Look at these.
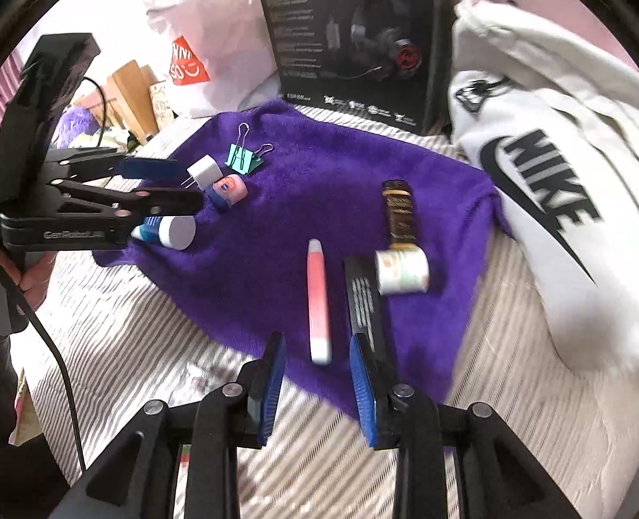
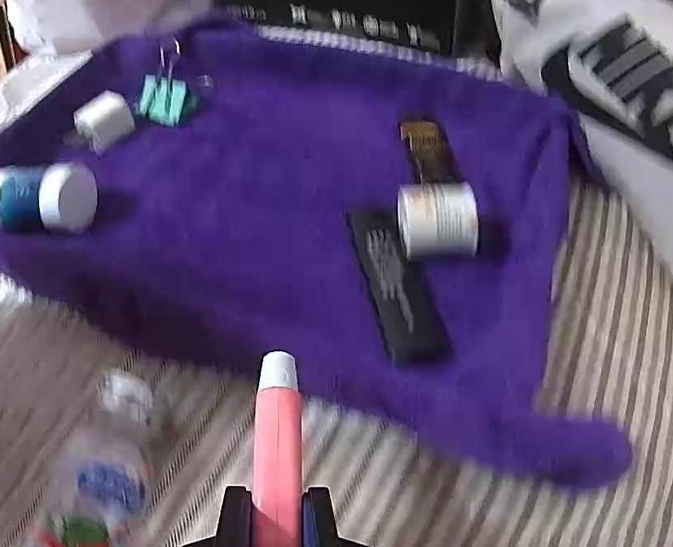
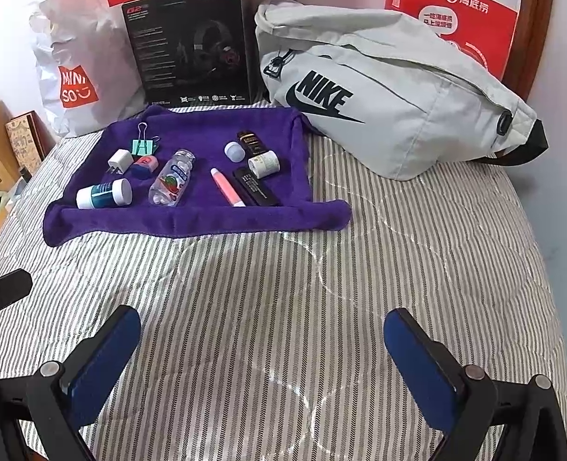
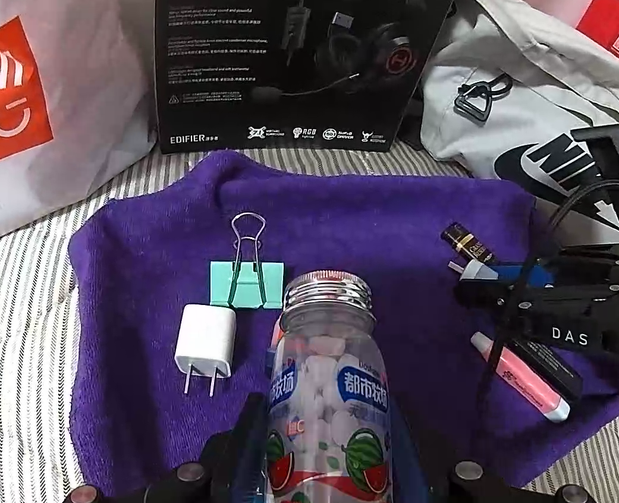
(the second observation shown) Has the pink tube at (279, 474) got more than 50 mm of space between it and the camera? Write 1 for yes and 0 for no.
1
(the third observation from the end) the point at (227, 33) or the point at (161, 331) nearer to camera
point at (161, 331)
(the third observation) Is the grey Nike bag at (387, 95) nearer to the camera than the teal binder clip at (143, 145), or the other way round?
grey Nike bag
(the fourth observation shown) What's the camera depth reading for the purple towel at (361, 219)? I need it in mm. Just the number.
258
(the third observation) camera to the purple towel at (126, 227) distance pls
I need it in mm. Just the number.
312
